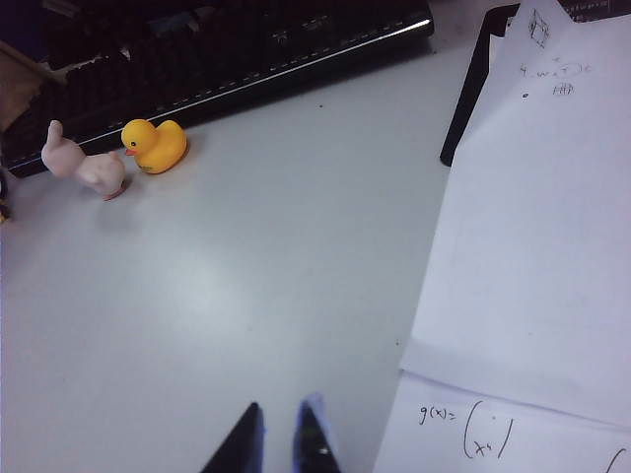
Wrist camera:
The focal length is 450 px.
distance camera the spot at [472, 151]
Measure in meters.
Answer: Somewhere near 0.28 m.
How far is the spot at [121, 184] from where the picture was taken, in meters?
Answer: 0.39 m, roughly.
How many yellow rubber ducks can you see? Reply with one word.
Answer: One
Is it the spot at [78, 75] or the spot near [84, 166] that's closer to the camera?
Answer: the spot near [84, 166]
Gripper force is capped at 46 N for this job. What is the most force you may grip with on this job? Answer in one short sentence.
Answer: I may grip with at most 46 N.
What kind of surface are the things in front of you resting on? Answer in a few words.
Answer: A plain, light grey tabletop.
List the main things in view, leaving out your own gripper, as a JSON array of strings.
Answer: ["black keyboard", "yellow rubber duck", "small pale pink figurine", "white sheets of paper with handwriting", "light grey tabletop"]
